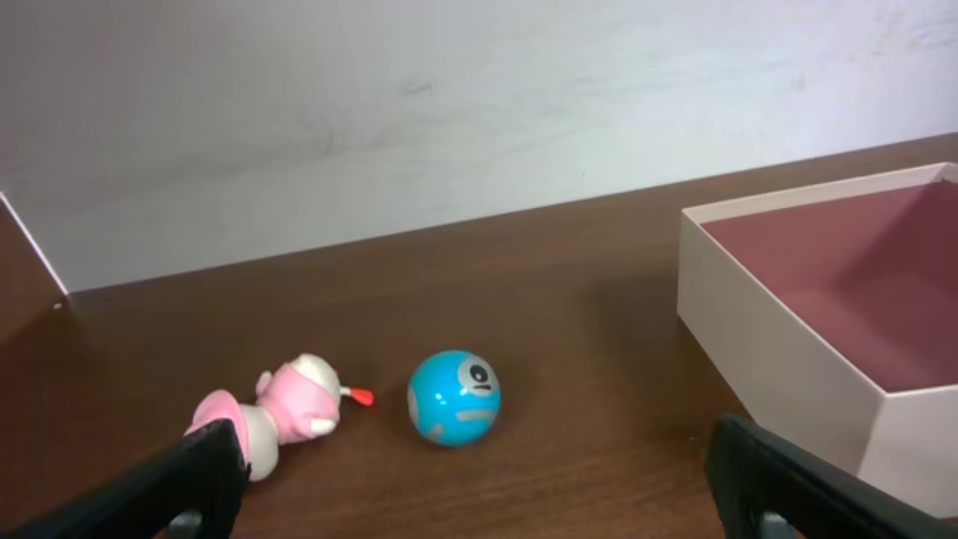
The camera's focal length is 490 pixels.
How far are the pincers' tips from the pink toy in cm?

26.4

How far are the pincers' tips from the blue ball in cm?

19.6

